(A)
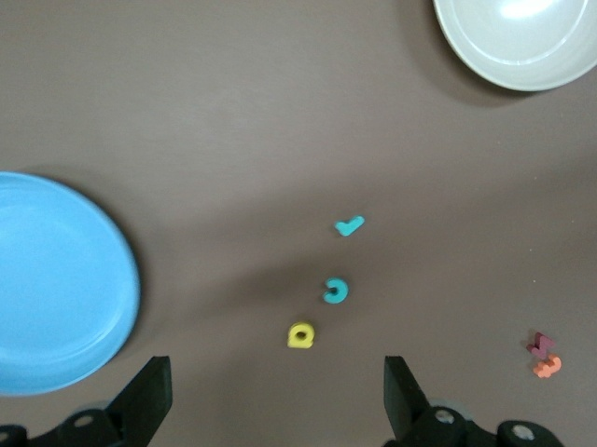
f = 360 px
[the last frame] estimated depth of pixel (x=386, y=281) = 37.1 cm
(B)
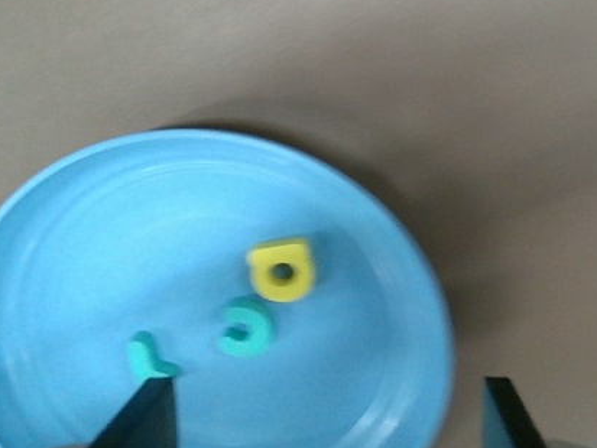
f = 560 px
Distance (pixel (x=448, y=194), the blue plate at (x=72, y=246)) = 15.6 cm
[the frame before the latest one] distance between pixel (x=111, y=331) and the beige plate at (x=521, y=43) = 46.7 cm
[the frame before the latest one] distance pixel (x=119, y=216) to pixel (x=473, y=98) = 35.1 cm
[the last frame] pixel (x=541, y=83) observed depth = 20.8 cm
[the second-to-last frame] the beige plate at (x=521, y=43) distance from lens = 33.6 cm
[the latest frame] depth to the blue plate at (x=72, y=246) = 24.3 cm
